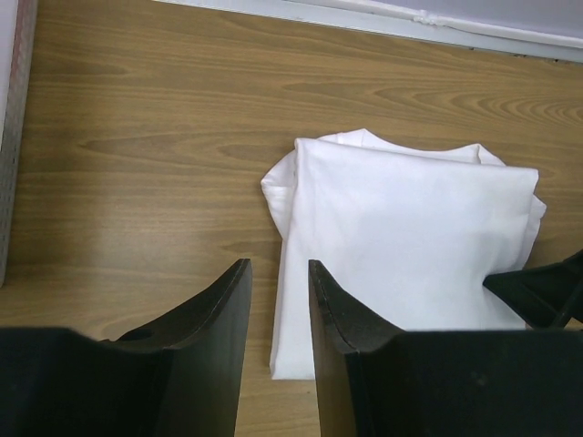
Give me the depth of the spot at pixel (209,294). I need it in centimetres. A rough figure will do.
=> roughly 10 cm
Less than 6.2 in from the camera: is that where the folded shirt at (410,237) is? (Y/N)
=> N
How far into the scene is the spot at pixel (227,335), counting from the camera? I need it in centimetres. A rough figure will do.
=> roughly 10 cm
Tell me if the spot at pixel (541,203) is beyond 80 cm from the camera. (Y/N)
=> N
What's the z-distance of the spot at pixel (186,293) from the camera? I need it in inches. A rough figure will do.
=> roughly 13 in
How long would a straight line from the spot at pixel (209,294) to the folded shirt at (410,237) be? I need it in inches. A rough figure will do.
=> roughly 12 in
